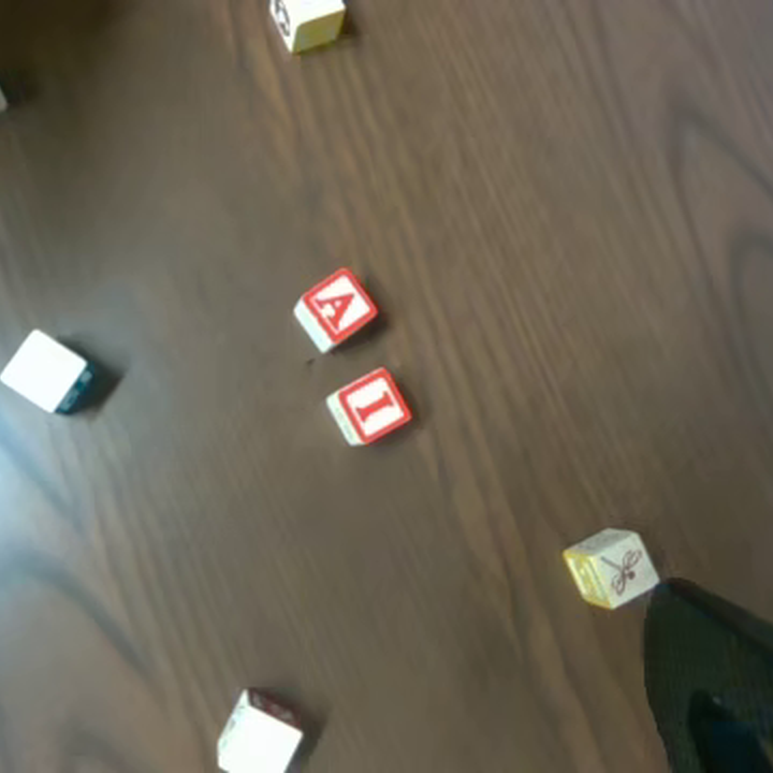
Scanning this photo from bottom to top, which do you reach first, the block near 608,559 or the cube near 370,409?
the block
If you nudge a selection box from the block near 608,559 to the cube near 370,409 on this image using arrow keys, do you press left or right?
left
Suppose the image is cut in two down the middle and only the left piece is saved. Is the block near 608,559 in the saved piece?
no
